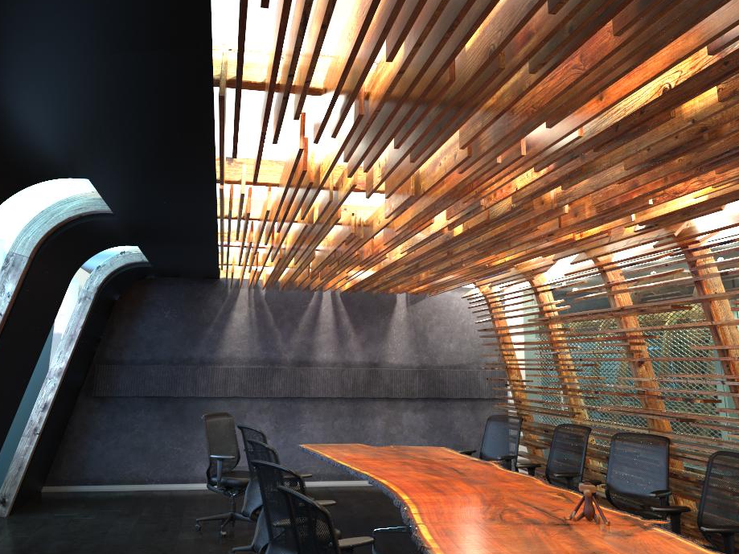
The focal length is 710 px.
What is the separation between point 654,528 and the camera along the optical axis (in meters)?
4.75

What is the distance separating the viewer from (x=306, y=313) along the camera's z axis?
11.5 m

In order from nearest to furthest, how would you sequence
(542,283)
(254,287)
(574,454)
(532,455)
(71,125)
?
(71,125)
(574,454)
(542,283)
(532,455)
(254,287)

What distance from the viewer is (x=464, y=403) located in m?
11.8

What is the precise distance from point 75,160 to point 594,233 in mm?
4094

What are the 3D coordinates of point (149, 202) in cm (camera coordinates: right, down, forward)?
(-175, -60, 560)

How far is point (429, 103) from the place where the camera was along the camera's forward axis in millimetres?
3001

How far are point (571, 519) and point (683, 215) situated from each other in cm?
229

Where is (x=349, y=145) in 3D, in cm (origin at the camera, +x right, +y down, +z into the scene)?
(-11, -71, 376)

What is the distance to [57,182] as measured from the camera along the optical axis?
23.6ft

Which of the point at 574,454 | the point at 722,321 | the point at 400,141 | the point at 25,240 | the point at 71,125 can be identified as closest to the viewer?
the point at 400,141

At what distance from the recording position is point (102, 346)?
35.4 feet

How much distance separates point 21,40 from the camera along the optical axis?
108 inches

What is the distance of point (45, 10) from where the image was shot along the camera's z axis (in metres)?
2.48

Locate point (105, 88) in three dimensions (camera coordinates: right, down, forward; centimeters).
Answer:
(-124, -88, 323)

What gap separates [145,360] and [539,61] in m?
9.47

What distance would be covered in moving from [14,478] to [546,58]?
341 inches

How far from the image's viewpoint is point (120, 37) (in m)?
2.69

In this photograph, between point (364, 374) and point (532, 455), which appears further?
point (364, 374)

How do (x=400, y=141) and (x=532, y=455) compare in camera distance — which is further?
(x=532, y=455)

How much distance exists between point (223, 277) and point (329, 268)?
9.92 feet

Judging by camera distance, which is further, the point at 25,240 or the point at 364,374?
the point at 364,374

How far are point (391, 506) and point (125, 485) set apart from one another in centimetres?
391
